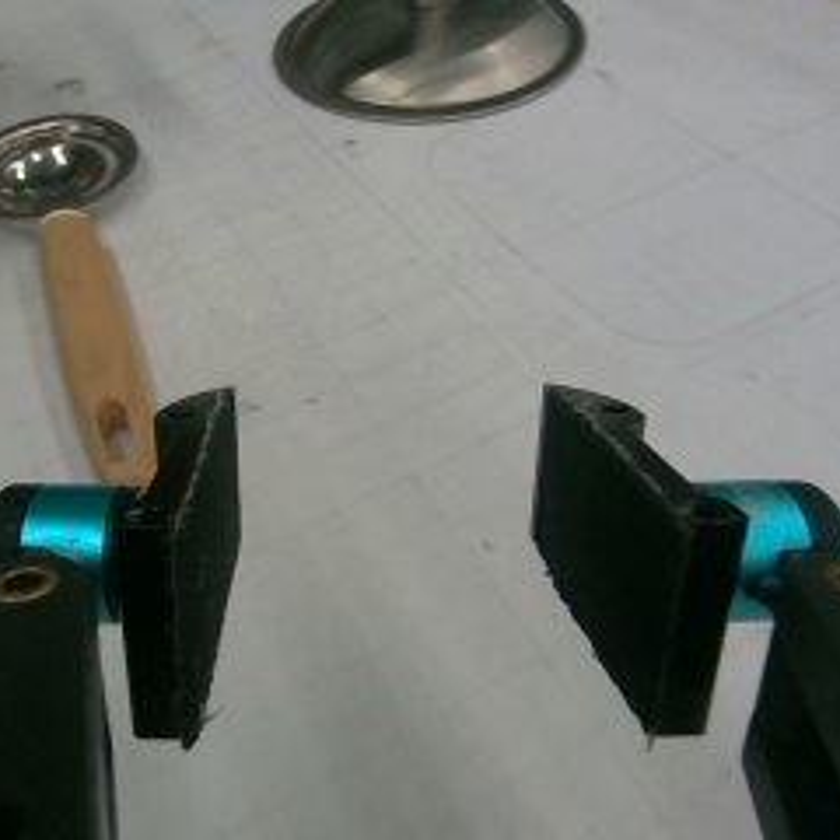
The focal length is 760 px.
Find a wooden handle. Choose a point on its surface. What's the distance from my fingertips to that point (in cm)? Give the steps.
Where the fingertips would meet: at (370, 463), depth ≈ 11.2 cm
Wooden handle: at (96, 341), depth ≈ 23.6 cm
Forward = object depth - fingertip depth = 23.6 - 11.2 = 12.4 cm
Right of the fingertips ≈ -7.5 cm
Down from the fingertips ≈ -3.1 cm
Distance = √(forward² + right² + down²) = √(12.4² + (-7.5)² + (-3.1)²) = 14.8 cm
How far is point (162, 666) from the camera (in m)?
0.08
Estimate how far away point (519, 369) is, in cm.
23.3
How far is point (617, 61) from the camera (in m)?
0.34
